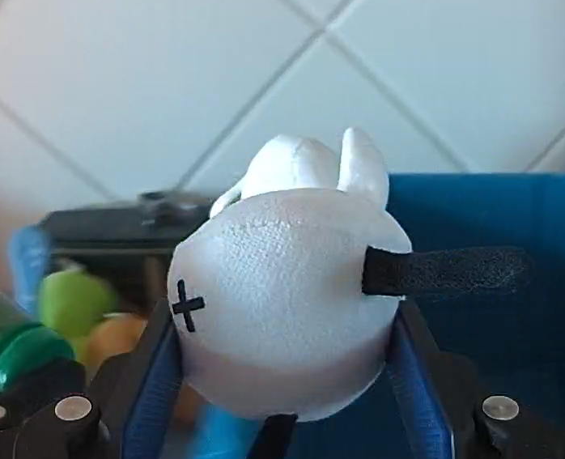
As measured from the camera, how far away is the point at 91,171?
762 mm

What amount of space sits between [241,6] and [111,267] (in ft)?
1.357

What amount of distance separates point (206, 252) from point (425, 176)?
0.457 metres

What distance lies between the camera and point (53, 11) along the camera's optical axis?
0.641 m

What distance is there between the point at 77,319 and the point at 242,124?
0.369 m

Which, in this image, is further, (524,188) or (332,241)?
(524,188)

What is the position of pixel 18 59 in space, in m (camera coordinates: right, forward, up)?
(-0.418, 0.672, 0.257)

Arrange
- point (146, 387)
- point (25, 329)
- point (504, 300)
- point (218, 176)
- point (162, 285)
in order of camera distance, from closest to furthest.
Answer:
point (146, 387)
point (25, 329)
point (504, 300)
point (162, 285)
point (218, 176)

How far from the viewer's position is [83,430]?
0.240ft

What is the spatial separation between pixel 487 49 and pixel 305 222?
70.2 cm

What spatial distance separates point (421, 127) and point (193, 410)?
521 millimetres

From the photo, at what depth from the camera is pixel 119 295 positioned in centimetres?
69.3

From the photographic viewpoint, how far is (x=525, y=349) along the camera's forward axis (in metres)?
0.603

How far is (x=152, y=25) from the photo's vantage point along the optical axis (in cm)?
66.0

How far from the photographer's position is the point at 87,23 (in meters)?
0.653

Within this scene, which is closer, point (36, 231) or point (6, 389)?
point (6, 389)

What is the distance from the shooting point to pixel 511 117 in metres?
0.731

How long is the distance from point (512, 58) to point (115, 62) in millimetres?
611

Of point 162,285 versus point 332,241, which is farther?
point 162,285

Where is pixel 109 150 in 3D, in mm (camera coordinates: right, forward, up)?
(-273, 746, 121)

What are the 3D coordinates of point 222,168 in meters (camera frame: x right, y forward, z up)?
(-0.093, 0.765, 0.093)

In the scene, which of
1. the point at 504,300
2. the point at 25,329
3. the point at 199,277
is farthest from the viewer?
the point at 504,300

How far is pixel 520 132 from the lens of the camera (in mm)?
744
